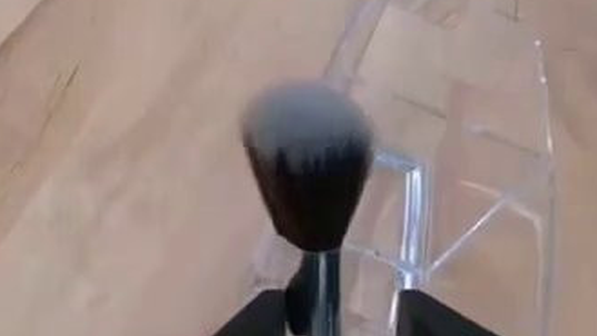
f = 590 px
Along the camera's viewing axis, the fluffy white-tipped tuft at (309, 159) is 8.9 centimeters out.
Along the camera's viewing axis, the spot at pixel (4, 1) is 25.4 centimeters out.
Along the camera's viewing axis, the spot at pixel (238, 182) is 23.2 centimeters out.
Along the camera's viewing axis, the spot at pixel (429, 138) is 27.5 centimeters out.
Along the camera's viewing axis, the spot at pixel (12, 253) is 19.2 centimeters out.
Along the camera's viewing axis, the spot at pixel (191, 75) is 25.8 centimeters out.
